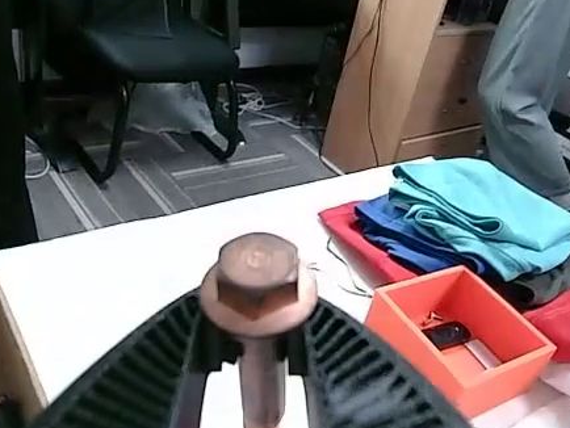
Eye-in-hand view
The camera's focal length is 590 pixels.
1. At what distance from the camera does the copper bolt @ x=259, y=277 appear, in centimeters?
Roughly 11.4 centimeters from the viewpoint.
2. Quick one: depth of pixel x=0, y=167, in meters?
Depth: 0.922 meters.
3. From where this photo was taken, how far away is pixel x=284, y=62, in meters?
Its depth is about 2.434 meters.
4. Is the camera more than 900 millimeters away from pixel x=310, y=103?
yep
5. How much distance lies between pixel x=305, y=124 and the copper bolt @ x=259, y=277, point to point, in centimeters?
About 215.1 centimeters apart.
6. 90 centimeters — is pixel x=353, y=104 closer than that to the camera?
nope
